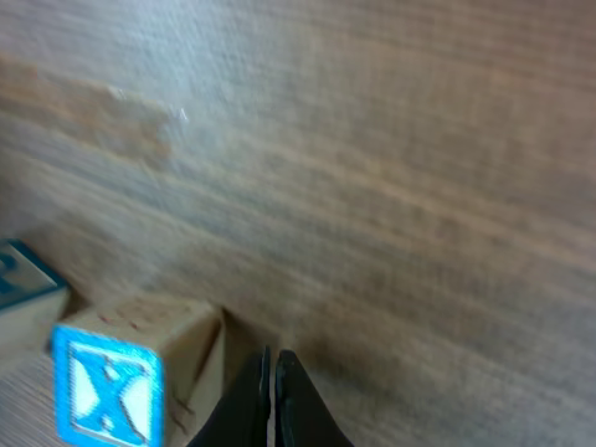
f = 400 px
[request] depth from camera for the surface at (532,168)
I need it in centimeters. Answer in a sentence.
[reply] The estimated depth of the surface at (532,168) from the camera is 8.5 cm.
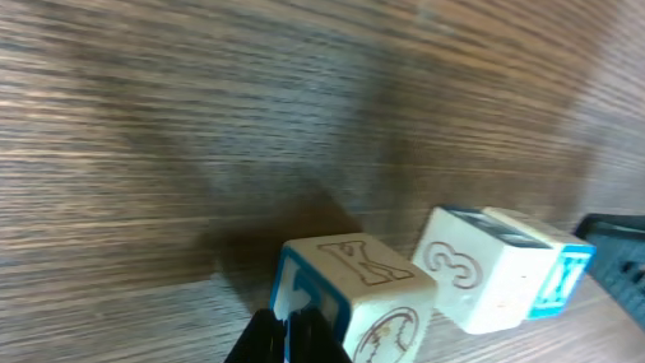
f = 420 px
[request] depth from camera for the surface at (79,289)
I need it in centimeters. Answer in a sentence.
[reply] The estimated depth of the surface at (79,289) from the camera is 8.2 cm.
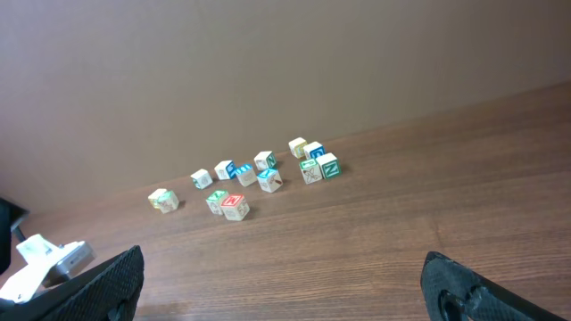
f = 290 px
[request] depth from camera for the surface at (118,25)
I need it in centimeters. Answer in a sentence.
[reply] The estimated depth of the surface at (118,25) from the camera is 56.9 cm.
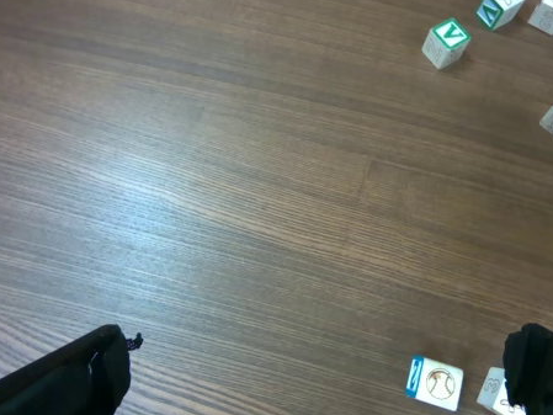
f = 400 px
[request] depth from camera for the surface at (292,254)
I need it in centimeters. Answer in a sentence.
[reply] The estimated depth of the surface at (292,254) from the camera is 33.8 cm.
